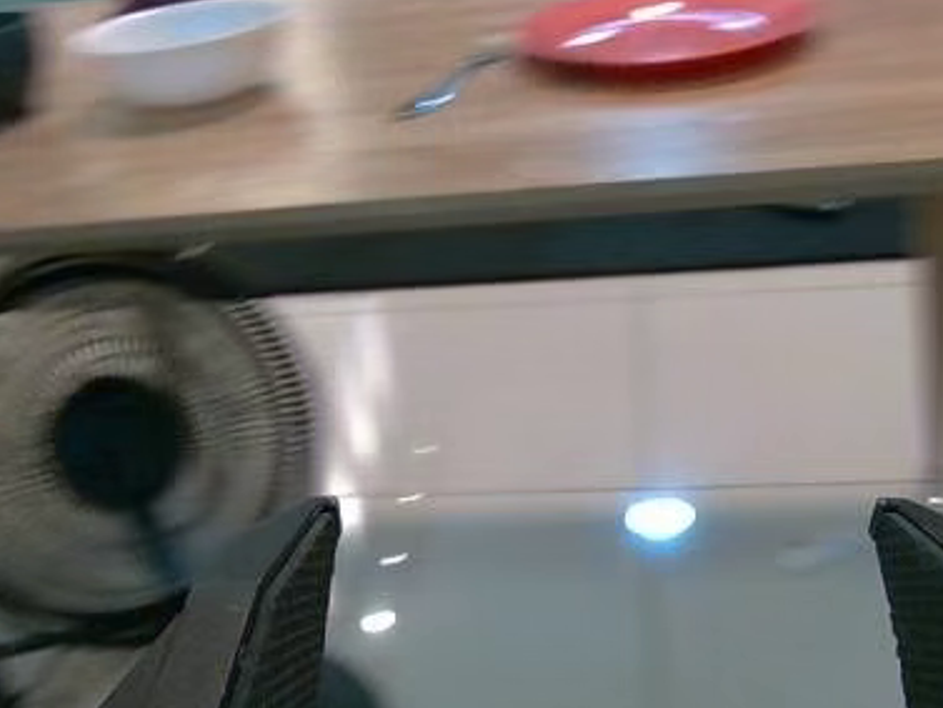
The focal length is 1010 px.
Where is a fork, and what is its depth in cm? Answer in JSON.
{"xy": [453, 78], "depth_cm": 67.5}
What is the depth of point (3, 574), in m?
0.758
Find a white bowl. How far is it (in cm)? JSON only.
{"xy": [181, 48], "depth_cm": 66.5}
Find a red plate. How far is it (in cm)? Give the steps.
Position in the image: (666, 28)
Endpoints: (518, 37), (810, 24)
Span in the image = sqrt((810 - 518)**2 + (37 - 24)**2) = 292 px
Physical span ~ 18.9 cm
Depth = focal length * physical span / span in the image = 1010 * 18.9 / 292 = 65.4 cm
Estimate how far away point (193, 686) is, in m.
0.074
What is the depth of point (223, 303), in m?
0.772
